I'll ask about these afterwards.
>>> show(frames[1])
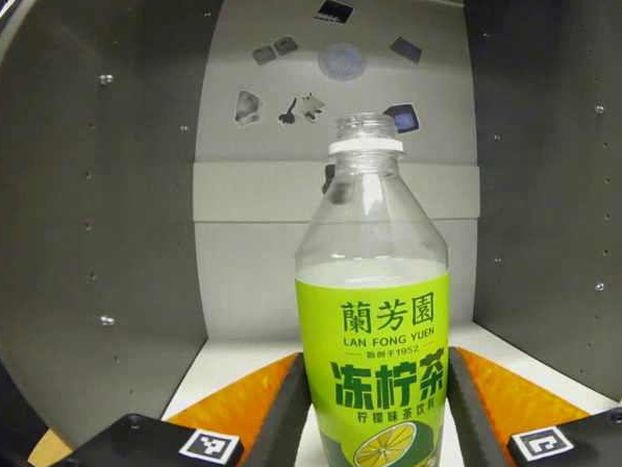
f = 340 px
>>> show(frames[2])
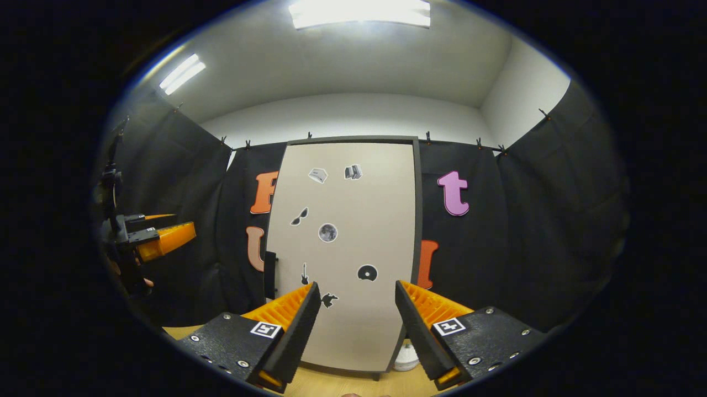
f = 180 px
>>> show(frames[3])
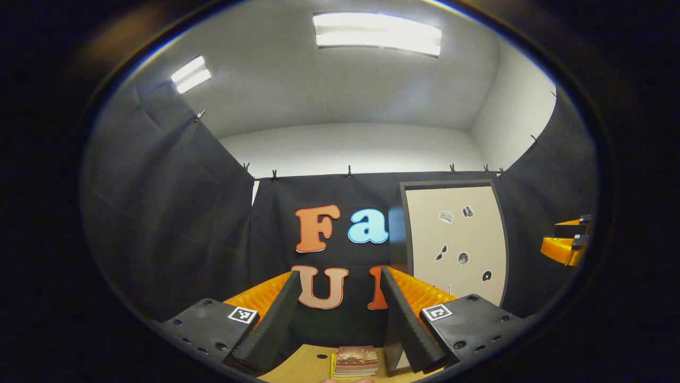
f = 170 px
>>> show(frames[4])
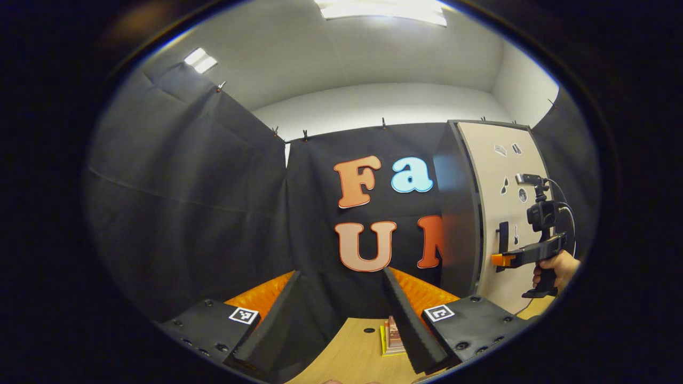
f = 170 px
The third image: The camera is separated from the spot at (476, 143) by 173.3cm.
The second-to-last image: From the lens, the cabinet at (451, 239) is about 36.3cm away.
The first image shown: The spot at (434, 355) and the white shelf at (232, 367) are 26.2cm apart.
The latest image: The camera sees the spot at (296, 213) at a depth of 95.1cm.
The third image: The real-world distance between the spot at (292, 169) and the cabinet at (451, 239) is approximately 190.6cm.
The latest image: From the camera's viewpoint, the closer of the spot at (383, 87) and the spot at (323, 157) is the spot at (323, 157).
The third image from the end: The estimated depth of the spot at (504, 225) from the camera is 69.6cm.
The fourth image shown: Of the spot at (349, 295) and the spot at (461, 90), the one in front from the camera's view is the spot at (349, 295).
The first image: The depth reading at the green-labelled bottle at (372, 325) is 10.0cm.
